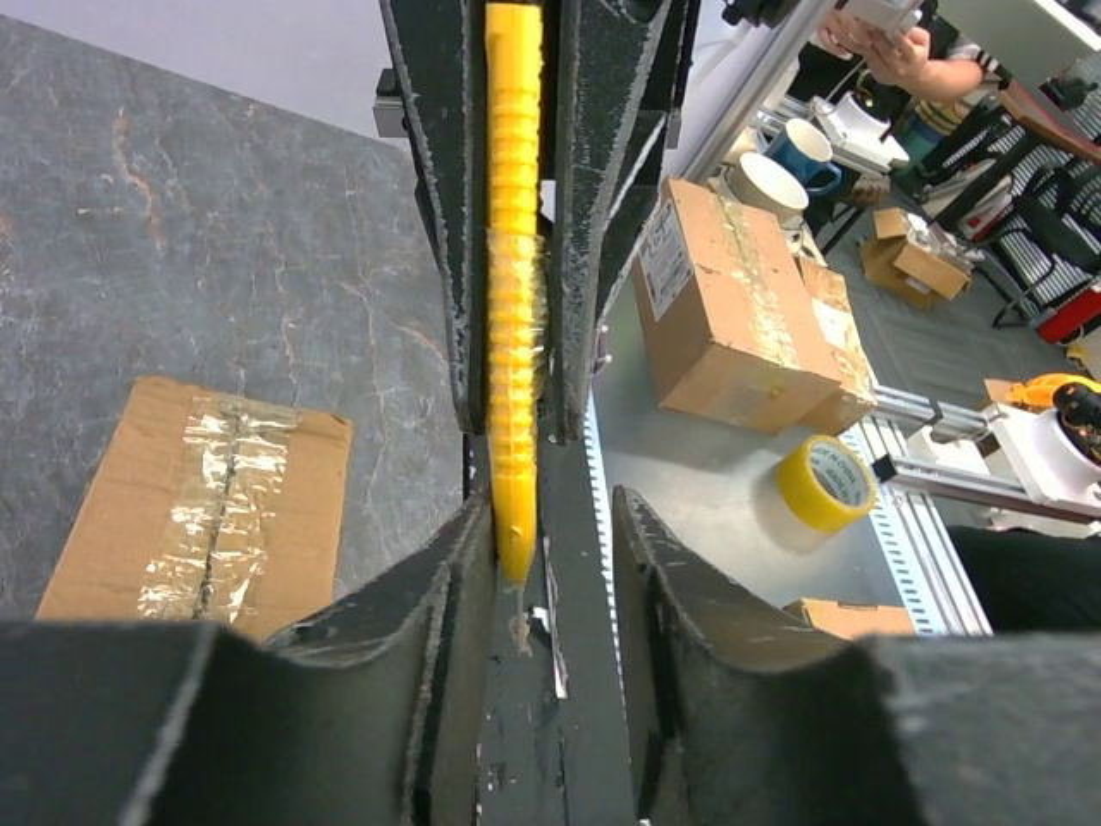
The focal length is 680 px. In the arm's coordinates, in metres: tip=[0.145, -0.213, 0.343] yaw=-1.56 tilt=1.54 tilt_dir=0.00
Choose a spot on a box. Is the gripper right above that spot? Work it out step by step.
Box: at (209, 520)
Spot straight below the gripper: (340, 773)
Error right in the picture: about -0.094 m
Error up in the picture: about 0.078 m
Picture right, in the arm's axes = (cos(yaw), sin(yaw)) = (cos(-1.56), sin(-1.56)) = (0.011, -1.000)
Picture up, in the arm's axes = (-sin(yaw), cos(yaw)) = (1.000, 0.011)
Move = error right * picture right + error up * picture up = -0.094 * (0.011, -1.000) + 0.078 * (1.000, 0.011) = (0.077, 0.095) m
New position = tip + move = (0.145, -0.213) + (0.077, 0.095) = (0.222, -0.118) m
Length of the move = sqrt(0.077^2 + 0.095^2) = 0.122 m
Lined up (within 0.02 m)? 0.122 >= 0.02, so no
